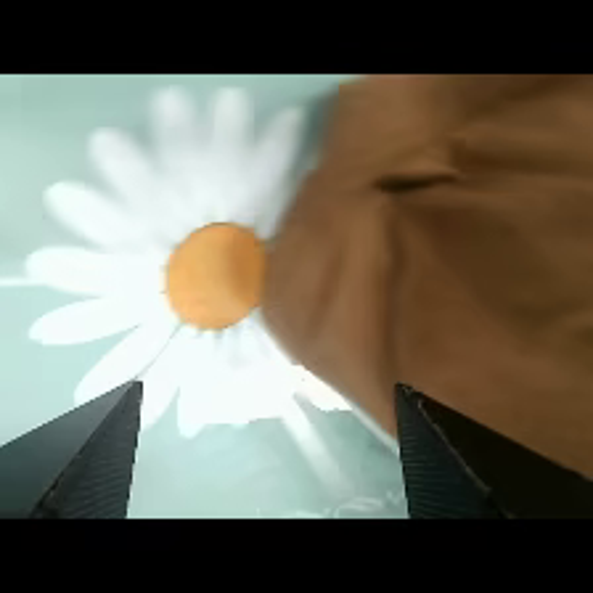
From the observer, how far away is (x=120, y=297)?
204 millimetres

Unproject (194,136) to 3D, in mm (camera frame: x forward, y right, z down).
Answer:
(197, -25, -53)

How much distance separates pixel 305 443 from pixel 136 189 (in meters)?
0.133

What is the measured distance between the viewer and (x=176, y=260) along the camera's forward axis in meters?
0.207

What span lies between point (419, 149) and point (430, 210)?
0.023 m

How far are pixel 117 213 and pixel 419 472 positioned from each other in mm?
127

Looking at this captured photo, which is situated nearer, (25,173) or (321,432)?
(25,173)

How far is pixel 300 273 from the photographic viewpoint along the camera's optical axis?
227 millimetres

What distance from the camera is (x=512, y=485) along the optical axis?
0.260ft

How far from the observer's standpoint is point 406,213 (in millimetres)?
239

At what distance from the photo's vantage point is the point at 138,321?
0.211 m

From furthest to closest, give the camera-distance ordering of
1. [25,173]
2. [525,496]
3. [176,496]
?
1. [176,496]
2. [25,173]
3. [525,496]

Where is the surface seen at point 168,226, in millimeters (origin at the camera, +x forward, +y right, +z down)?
(203, -35, -26)

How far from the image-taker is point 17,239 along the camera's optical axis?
0.183 meters

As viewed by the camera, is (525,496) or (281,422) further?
(281,422)

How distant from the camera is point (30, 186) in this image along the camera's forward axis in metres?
0.180

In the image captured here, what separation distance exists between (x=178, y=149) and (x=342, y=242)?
6.8 centimetres

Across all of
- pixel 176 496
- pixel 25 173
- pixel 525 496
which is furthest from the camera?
pixel 176 496

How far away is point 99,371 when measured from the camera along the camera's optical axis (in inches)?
8.29

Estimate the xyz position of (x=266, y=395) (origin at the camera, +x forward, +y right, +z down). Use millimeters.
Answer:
(249, -4, 35)

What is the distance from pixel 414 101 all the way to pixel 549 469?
0.173 metres

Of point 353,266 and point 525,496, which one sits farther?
point 353,266
